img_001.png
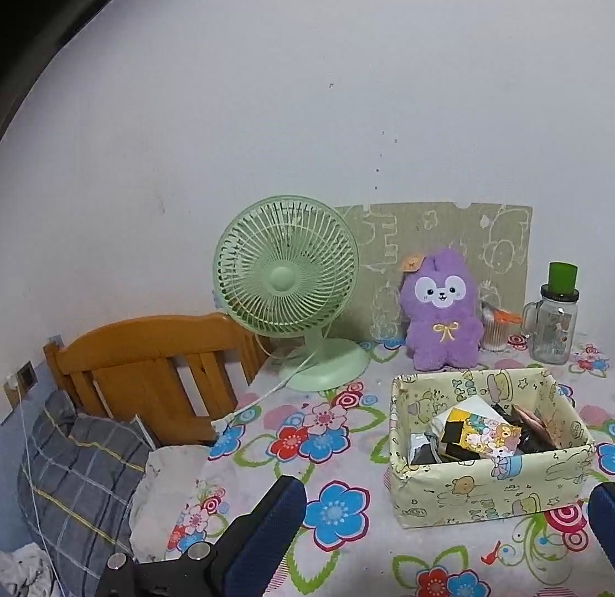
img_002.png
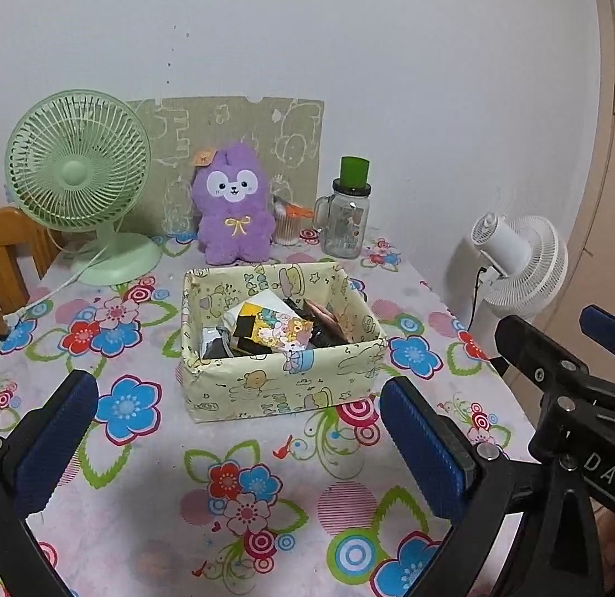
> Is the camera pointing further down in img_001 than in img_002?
no
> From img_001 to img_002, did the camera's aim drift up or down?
down
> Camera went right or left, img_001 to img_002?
right
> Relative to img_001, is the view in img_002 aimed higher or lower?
lower
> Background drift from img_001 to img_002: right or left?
left
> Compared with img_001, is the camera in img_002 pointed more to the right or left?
right
